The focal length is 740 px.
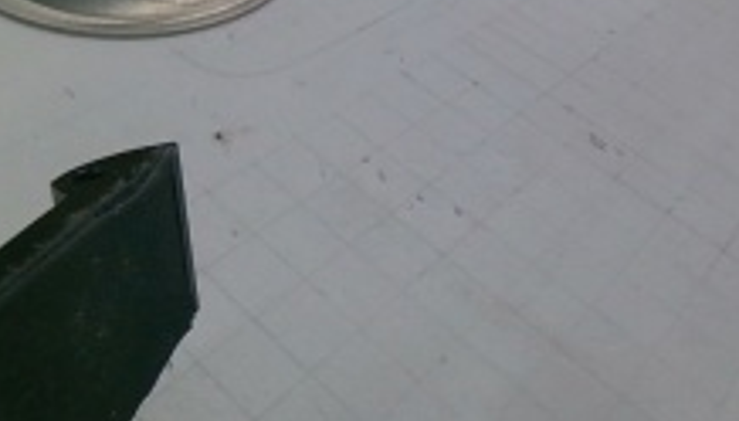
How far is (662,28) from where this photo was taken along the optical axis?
35.6cm

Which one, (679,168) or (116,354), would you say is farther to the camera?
(679,168)

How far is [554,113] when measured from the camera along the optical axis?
300mm

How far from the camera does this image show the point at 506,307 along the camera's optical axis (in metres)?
0.235

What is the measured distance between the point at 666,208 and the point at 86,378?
0.244 meters

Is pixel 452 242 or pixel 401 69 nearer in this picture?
pixel 452 242

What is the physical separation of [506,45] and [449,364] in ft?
0.545

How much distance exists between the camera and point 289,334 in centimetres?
22.3

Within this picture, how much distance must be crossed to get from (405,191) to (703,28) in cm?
20.9

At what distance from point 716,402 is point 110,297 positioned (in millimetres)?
202

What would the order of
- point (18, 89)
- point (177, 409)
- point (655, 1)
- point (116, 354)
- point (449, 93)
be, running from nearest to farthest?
point (116, 354) → point (177, 409) → point (18, 89) → point (449, 93) → point (655, 1)

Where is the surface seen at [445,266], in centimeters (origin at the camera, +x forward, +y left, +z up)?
(24.3, -2.6, -1.8)

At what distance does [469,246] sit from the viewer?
250 millimetres

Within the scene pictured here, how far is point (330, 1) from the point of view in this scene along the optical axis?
0.334 metres

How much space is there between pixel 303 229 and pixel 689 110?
0.184 meters

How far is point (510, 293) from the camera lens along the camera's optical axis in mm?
238

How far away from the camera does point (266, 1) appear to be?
0.326 metres

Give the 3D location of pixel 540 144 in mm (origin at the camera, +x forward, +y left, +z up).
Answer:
(287, -69, 26)

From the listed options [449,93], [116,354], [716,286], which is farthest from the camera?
[449,93]

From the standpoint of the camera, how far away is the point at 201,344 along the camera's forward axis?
21.8cm

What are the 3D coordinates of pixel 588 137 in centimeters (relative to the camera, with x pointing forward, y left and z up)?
(29.3, -9.0, 3.0)

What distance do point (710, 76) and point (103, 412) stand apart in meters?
0.330

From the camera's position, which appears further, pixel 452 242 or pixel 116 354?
pixel 452 242
